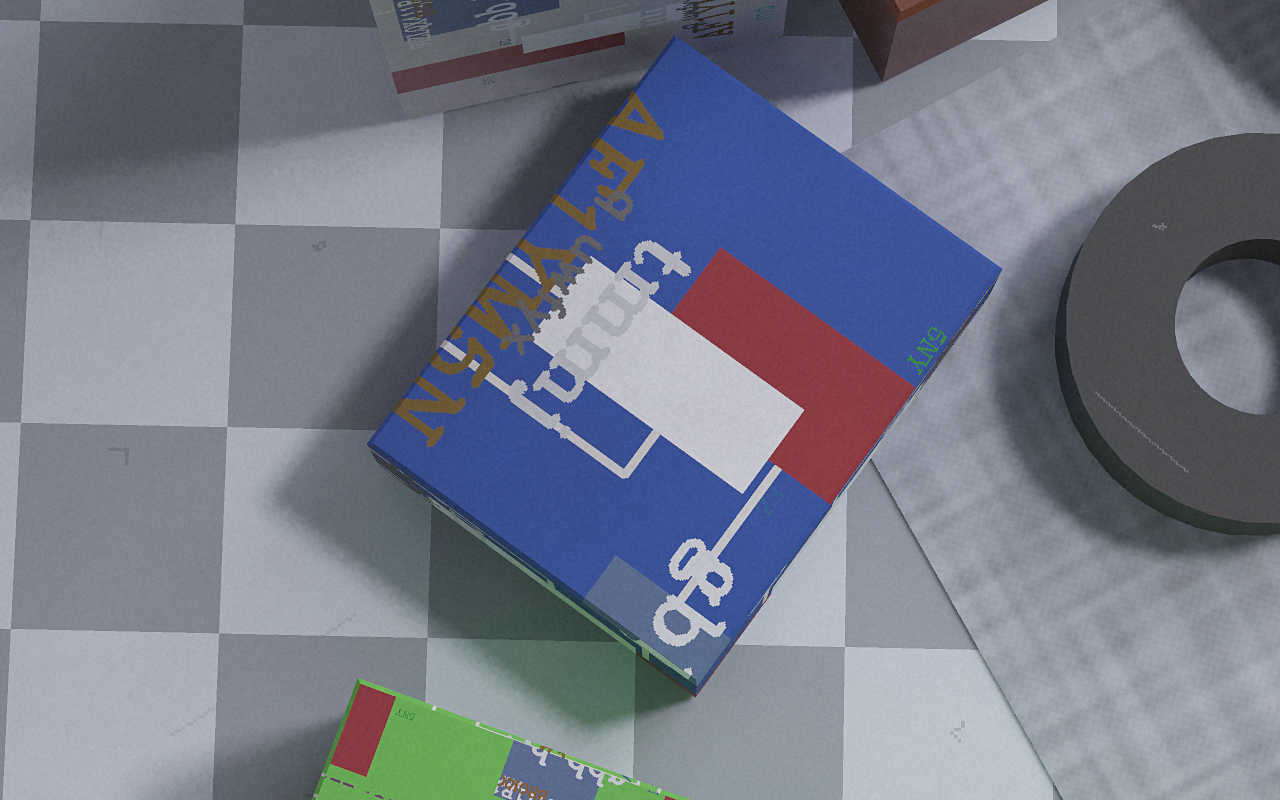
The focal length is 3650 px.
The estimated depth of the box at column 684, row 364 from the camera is 642 millimetres.
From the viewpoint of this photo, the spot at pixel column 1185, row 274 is 654 millimetres away.
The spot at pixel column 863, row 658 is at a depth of 664 millimetres.
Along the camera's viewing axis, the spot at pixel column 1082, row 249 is 655 millimetres out.
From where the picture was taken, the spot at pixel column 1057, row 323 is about 669 millimetres away.
